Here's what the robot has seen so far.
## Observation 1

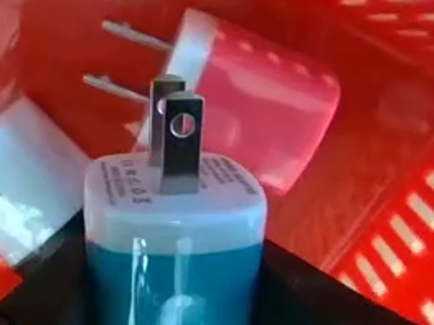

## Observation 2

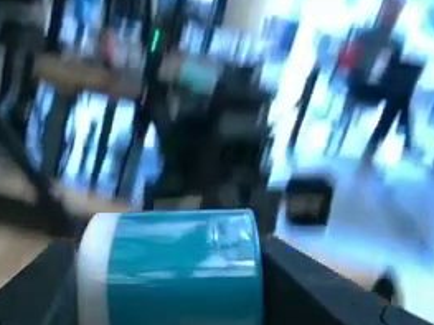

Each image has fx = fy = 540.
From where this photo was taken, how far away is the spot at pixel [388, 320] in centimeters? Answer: approx. 7.4 cm
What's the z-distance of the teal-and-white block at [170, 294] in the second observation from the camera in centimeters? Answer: approx. 9.7 cm
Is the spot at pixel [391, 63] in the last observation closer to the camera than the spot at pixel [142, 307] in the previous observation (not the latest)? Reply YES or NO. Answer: NO
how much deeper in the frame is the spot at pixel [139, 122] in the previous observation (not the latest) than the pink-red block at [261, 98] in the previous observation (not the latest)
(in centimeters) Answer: approx. 2.8 cm
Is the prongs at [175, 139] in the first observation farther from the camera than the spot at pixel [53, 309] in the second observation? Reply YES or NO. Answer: YES
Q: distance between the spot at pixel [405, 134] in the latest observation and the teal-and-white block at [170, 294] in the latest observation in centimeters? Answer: approx. 423.1 cm
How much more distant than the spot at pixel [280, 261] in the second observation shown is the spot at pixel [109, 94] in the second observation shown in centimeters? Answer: approx. 161.3 cm
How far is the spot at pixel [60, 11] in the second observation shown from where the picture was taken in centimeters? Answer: approx. 248.9 cm
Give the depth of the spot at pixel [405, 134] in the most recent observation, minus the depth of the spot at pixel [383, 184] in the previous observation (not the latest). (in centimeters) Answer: 396.1 cm
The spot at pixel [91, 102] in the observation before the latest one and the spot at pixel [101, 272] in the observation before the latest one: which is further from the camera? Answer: the spot at pixel [91, 102] in the observation before the latest one
